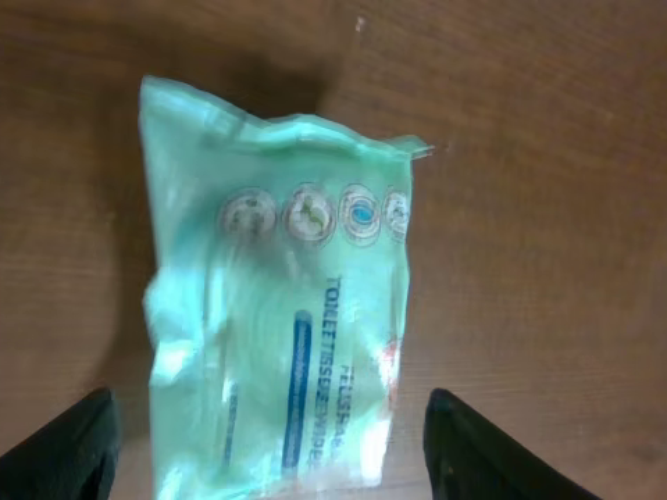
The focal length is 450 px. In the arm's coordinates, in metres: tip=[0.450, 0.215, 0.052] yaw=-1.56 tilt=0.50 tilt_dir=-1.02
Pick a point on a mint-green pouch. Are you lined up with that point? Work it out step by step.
Mint-green pouch: at (275, 299)
Going straight down, the gripper lands at: (230, 371)
Gap right in the image ~ 0.012 m
Gap up in the image ~ 0.018 m
Image right, in the arm's axes = (cos(yaw), sin(yaw)) = (cos(-1.56), sin(-1.56)) = (0.011, -1.000)
Image up, in the arm's axes = (-sin(yaw), cos(yaw)) = (1.000, 0.011)
Move = gap right * image right + gap up * image up = 0.012 * (0.011, -1.000) + 0.018 * (1.000, 0.011) = (0.018, -0.012) m
Goal = tip + move = (0.450, 0.215) + (0.018, -0.012) = (0.468, 0.203) m
Distance to move = sqrt(0.018**2 + (-0.012)**2) = 0.022 m
Lined up (within 0.02 m)? 0.022 >= 0.02, so no
